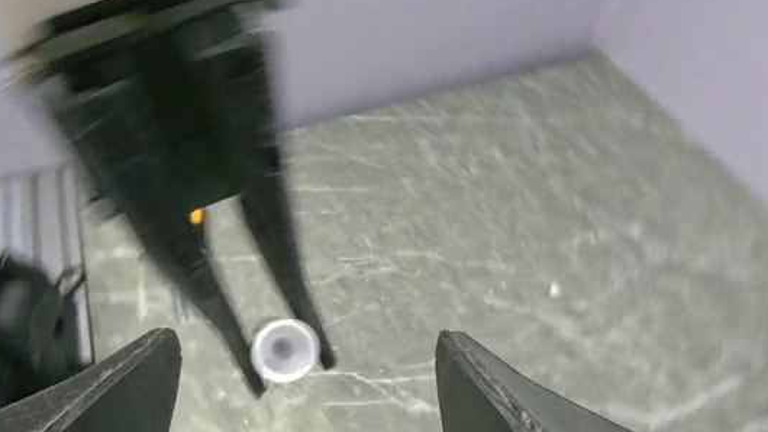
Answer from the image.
**Do you know how wide the small white cap is? No need to be exact.**
2 cm

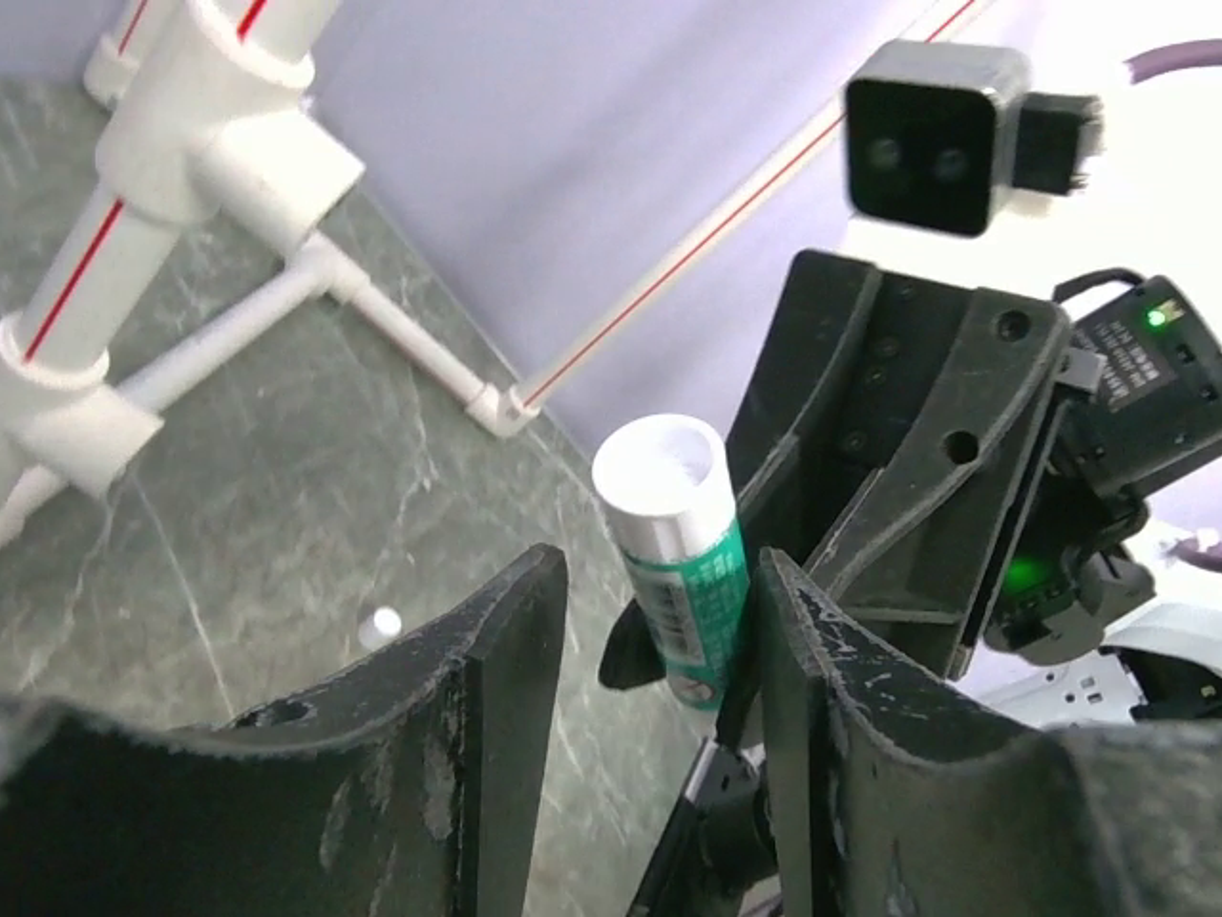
**Do you know how wide the glue stick is? No need to be exact.**
2 cm

